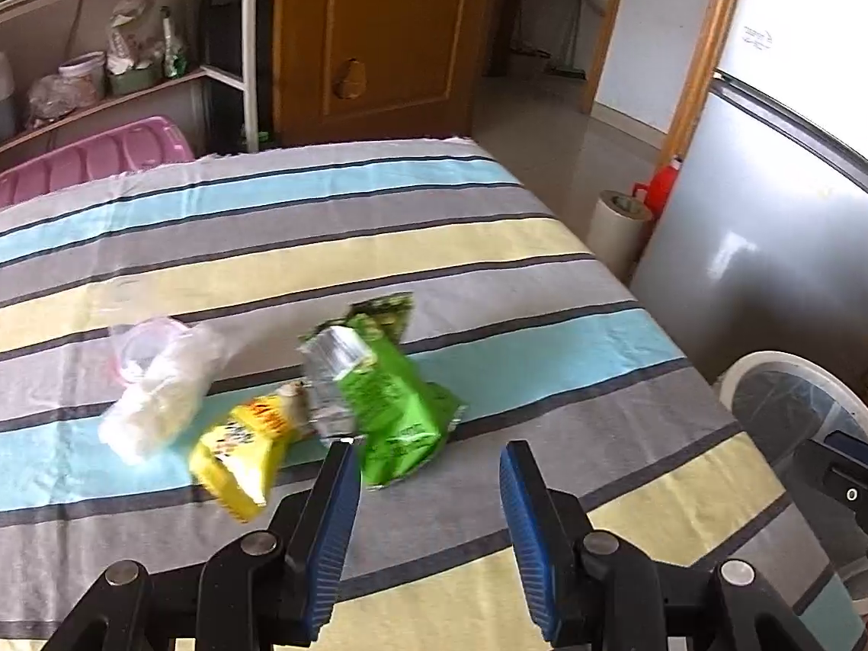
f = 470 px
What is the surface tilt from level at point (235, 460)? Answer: 26°.
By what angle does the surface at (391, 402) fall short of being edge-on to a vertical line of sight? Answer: 30°.
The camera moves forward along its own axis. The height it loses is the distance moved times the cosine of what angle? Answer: 46°.
